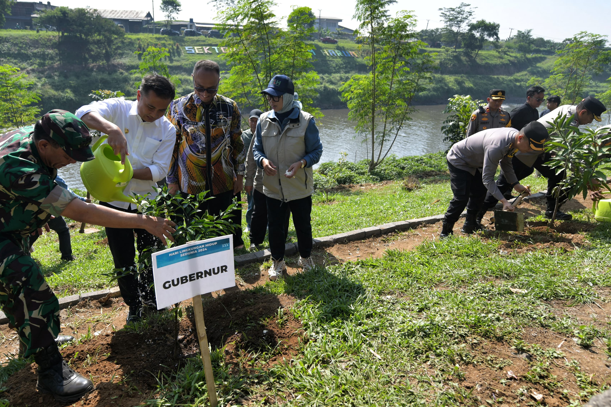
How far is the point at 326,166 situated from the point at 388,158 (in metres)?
3.07

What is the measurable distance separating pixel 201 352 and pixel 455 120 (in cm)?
1339

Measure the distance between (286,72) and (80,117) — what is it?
10099mm

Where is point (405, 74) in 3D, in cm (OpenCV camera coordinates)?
(352, -458, 1352)

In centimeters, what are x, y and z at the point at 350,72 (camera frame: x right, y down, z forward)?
(551, -1634, 4728)

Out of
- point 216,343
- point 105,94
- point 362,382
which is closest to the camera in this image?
point 362,382

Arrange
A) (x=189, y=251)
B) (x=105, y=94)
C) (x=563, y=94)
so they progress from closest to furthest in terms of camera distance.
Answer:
(x=189, y=251)
(x=105, y=94)
(x=563, y=94)

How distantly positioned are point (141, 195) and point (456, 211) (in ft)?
12.3

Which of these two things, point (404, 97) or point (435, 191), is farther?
point (404, 97)

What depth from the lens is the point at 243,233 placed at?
20.3 feet

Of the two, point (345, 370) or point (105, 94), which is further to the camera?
point (105, 94)

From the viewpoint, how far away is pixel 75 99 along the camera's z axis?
2994 cm

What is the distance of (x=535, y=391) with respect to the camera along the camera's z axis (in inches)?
90.0

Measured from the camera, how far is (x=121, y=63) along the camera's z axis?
38.3m

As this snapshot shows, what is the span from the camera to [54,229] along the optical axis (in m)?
4.73

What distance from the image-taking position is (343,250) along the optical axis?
489 cm

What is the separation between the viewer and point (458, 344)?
8.73ft

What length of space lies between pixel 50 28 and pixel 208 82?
51399 mm

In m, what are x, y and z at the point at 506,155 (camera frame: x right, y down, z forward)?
(2.36, -0.57, 4.59)

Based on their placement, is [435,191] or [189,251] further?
[435,191]

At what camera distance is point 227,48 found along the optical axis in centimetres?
1160

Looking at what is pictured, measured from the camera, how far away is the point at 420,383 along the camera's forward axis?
231cm

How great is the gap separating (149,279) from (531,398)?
2.77 meters
